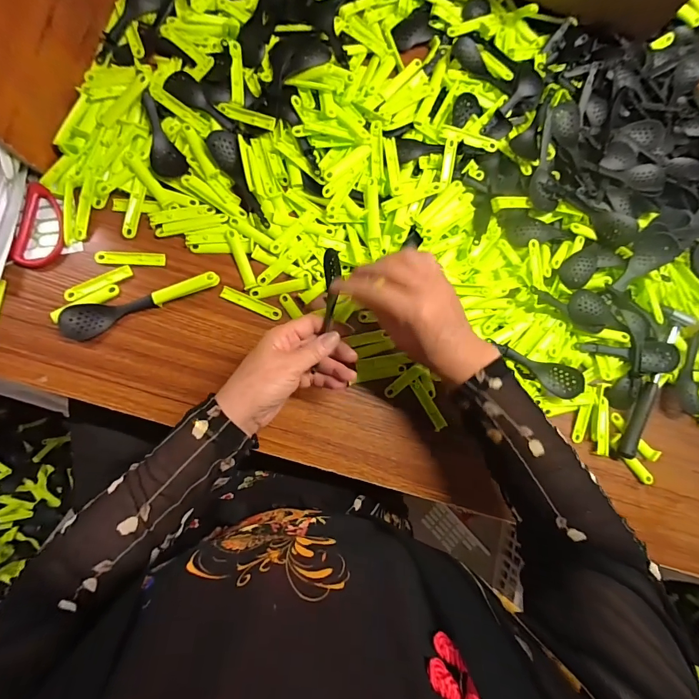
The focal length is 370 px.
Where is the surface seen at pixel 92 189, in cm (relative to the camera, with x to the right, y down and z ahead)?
(-30.2, -18.8, 43.4)

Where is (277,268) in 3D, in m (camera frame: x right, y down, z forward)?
(-0.089, -0.100, 0.455)

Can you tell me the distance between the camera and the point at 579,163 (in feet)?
1.54

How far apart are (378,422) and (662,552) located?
1.373 ft

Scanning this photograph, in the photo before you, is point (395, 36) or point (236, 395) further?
point (395, 36)

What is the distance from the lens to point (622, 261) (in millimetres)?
478

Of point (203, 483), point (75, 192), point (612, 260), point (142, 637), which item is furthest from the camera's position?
point (612, 260)

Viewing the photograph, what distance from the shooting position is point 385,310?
0.34 metres

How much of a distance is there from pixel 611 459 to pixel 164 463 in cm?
54.1

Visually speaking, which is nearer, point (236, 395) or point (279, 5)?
point (236, 395)

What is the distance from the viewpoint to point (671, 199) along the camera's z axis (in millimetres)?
504

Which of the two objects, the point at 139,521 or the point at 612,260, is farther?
the point at 612,260

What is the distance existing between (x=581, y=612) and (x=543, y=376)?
0.27 m

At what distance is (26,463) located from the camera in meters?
0.93

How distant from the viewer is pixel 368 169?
1.550ft

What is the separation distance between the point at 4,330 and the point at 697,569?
91.3cm

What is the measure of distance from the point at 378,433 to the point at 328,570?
0.687ft

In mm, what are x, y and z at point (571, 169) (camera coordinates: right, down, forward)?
(287, -233, 479)

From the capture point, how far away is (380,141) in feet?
1.54

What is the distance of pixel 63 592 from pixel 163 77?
55.4 centimetres

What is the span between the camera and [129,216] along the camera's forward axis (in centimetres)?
43.9

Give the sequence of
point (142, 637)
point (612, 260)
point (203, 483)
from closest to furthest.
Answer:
point (142, 637) < point (203, 483) < point (612, 260)

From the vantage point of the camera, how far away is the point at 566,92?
495 mm
